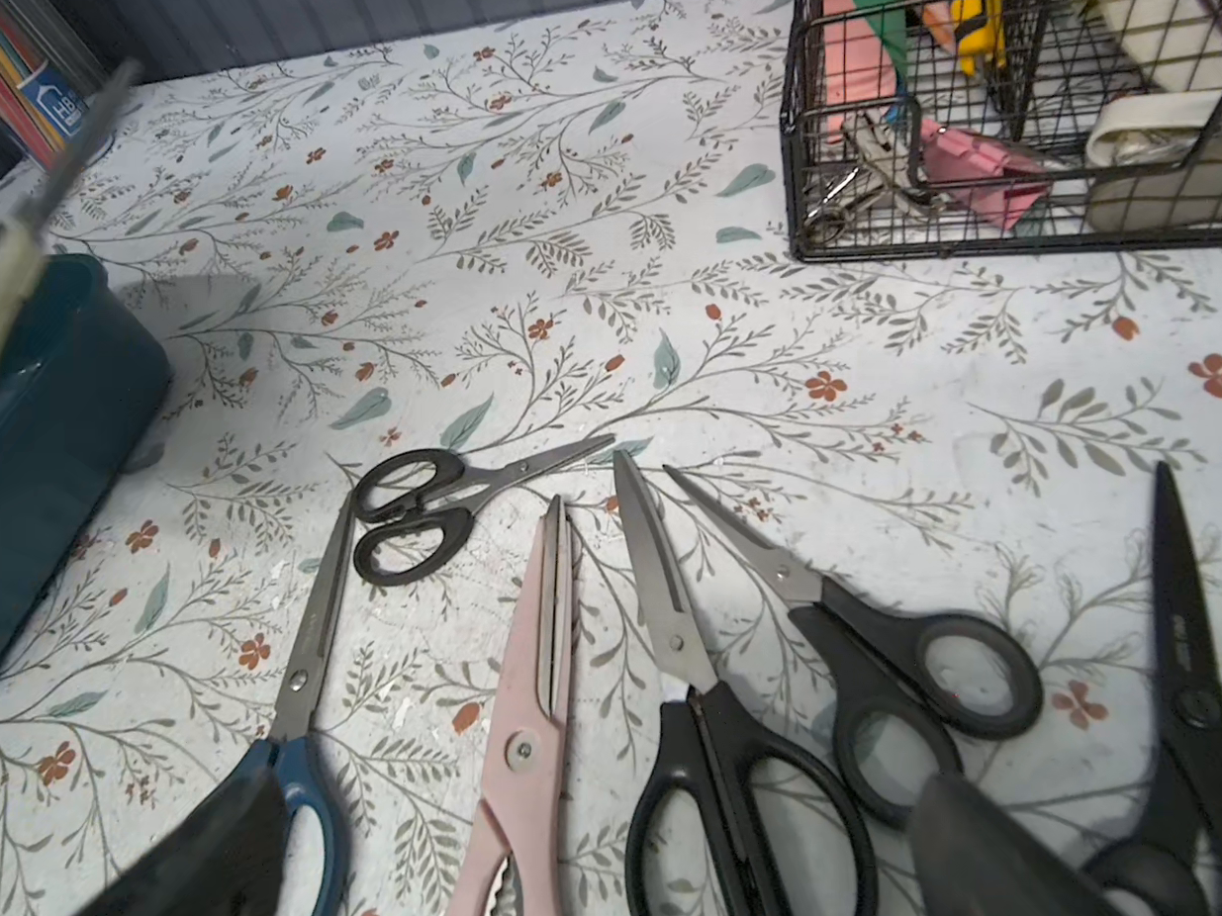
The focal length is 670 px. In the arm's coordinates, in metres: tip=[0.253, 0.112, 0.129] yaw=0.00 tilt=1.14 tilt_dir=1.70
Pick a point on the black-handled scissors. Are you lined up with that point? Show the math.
Black-handled scissors: pixel (401, 515)
Spot straight below the gripper: (720, 899)
Offset right in the picture ≈ -0.128 m
Offset up in the picture ≈ 0.135 m
Picture right, in the arm's axes = (cos(yaw), sin(yaw)) = (cos(0.00), sin(0.00)) = (1.000, 0.000)
Picture up, in the arm's axes = (-sin(yaw), cos(yaw)) = (0.000, 1.000)
Move = offset right × picture right + offset up × picture up = -0.128 × (1.000, 0.000) + 0.135 × (0.000, 1.000) = (-0.128, 0.135) m
Target = tip + move = (0.253, 0.112) + (-0.128, 0.135) = (0.125, 0.247) m
Distance to move = √((-0.128)² + 0.135²) = 0.186 m
Lined up (within 0.02 m)? 0.186 ≥ 0.02, so no
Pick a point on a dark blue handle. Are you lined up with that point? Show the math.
Dark blue handle: pixel (295, 763)
Spot straight below the gripper: (720, 899)
Offset right in the picture ≈ -0.148 m
Offset up in the picture ≈ 0.041 m
Picture right, in the arm's axes = (cos(yaw), sin(yaw)) = (cos(0.00), sin(0.00)) = (1.000, 0.000)
Picture up, in the arm's axes = (-sin(yaw), cos(yaw)) = (0.000, 1.000)
Move = offset right × picture right + offset up × picture up = -0.148 × (1.000, 0.000) + 0.041 × (0.000, 1.000) = (-0.148, 0.041) m
Target = tip + move = (0.253, 0.112) + (-0.148, 0.041) = (0.105, 0.153) m
Distance to move = √((-0.148)² + 0.041²) = 0.154 m
Lined up (within 0.02 m)? 0.154 ≥ 0.02, so no
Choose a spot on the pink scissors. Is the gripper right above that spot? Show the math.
Pink scissors: pixel (513, 829)
Spot straight below the gripper: (720, 899)
Offset right in the picture ≈ -0.063 m
Offset up in the picture ≈ 0.019 m
Picture right, in the arm's axes = (cos(yaw), sin(yaw)) = (cos(0.00), sin(0.00)) = (1.000, 0.000)
Picture up, in the arm's axes = (-sin(yaw), cos(yaw)) = (0.000, 1.000)
Move = offset right × picture right + offset up × picture up = -0.063 × (1.000, 0.000) + 0.019 × (0.000, 1.000) = (-0.063, 0.019) m
Target = tip + move = (0.253, 0.112) + (-0.063, 0.019) = (0.190, 0.131) m
Distance to move = √((-0.063)² + 0.019²) = 0.066 m
Lined up (within 0.02 m)? 0.066 ≥ 0.02, so no
